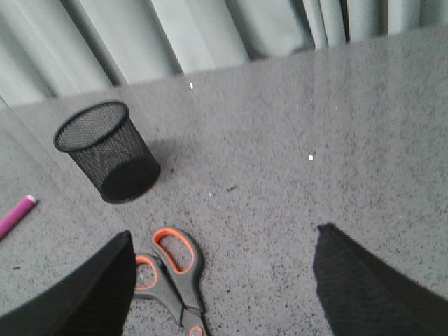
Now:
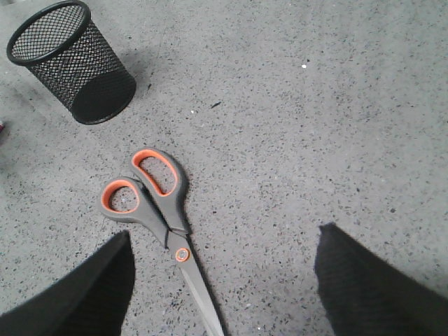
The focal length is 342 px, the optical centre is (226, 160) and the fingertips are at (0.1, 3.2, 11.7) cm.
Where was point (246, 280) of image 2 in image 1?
out of view
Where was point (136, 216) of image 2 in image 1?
[153, 292]
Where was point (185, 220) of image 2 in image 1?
[200, 298]
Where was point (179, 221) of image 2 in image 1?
[194, 299]
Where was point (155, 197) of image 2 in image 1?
[172, 273]
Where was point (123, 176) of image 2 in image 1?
[143, 252]
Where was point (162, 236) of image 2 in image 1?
[177, 313]
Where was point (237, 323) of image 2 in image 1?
out of view
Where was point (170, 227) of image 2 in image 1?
[185, 305]
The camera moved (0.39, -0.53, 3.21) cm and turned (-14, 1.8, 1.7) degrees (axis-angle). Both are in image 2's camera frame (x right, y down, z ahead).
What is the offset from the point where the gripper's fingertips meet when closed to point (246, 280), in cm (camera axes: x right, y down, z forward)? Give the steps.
Same point in image 1: out of view, so can't triangulate
Depth by eye ≈ 24.7 cm
Right of the camera = (x - centre x) · depth / focal length = (246 - 226) · 24.7 / 342 = 1.4 cm
Down from the camera = (y - centre y) · depth / focal length = (280 - 160) · 24.7 / 342 = 8.7 cm
From the fingertips = (right, down, depth) - fingertips = (1.4, 8.7, 24.7) - (0.1, 3.2, 11.7) = (1.3, 5.5, 13.0) cm
Between the fingers? no
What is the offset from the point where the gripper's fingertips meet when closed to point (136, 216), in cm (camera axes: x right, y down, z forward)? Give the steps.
Same point in image 1: (153, 292)
Lens distortion: small
Without the rotation = (153, 292) rotated by (14, -1.8, -1.7) degrees = (149, 205)
Shift in x = 149 - 136 = 13 px
Pixels from centre = 149 - 226 = -77 px
Depth = (focal length · move right - pixels from centre · move ahead) / shift = (342 · 0.39 - (-77) · 3.21) / 13 = (133.38 - (-247.17)) / 13 = 380.55 / 13 = 29.3 cm
Right of the camera = (x - centre x) · depth / focal length = (136 - 226) · 29.3 / 342 = -7.7 cm
Down from the camera = (y - centre y) · depth / focal length = (216 - 160) · 29.3 / 342 = 4.8 cm
From the fingertips = (right, down, depth) - fingertips = (-7.7, 4.8, 29.3) - (0.1, 3.2, 11.7) = (-7.8, 1.6, 17.6) cm
Between the fingers? no
